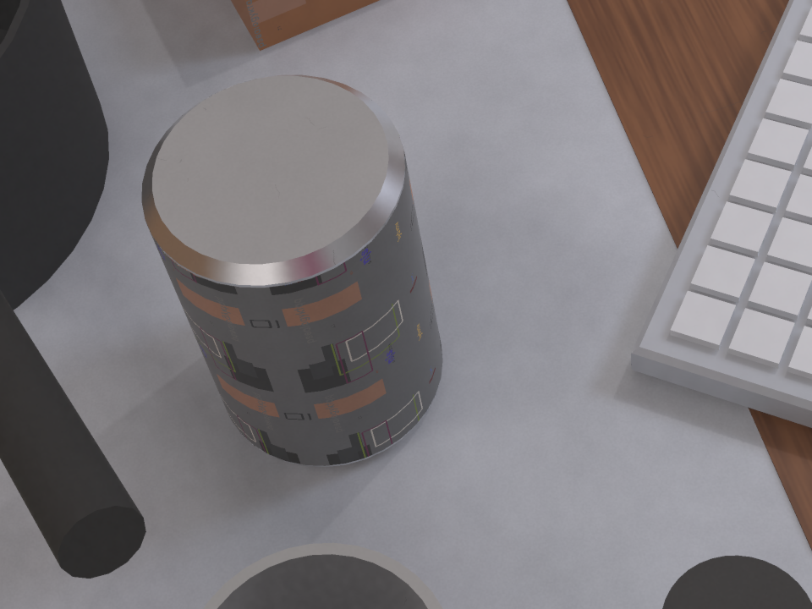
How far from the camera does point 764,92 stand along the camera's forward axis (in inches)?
21.58

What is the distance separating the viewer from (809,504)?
18.71 inches

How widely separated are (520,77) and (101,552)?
28.3 cm

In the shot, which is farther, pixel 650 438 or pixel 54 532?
pixel 650 438

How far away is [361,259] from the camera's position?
42.1 cm

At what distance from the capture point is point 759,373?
48.7 centimetres

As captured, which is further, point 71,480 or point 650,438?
point 650,438

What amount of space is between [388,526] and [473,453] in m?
0.036

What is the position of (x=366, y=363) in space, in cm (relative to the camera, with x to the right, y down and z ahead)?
(-1.1, 1.7, 45.8)

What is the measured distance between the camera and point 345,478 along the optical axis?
500mm

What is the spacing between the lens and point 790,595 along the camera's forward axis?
306 millimetres

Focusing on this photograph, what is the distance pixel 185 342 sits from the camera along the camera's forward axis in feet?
1.762

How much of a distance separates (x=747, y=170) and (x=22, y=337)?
0.249m

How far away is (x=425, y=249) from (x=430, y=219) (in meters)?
0.013

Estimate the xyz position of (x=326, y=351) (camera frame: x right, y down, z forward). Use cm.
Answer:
(-2.2, 1.3, 44.5)

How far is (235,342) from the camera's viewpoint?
44.4 centimetres

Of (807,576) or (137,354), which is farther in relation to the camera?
(137,354)
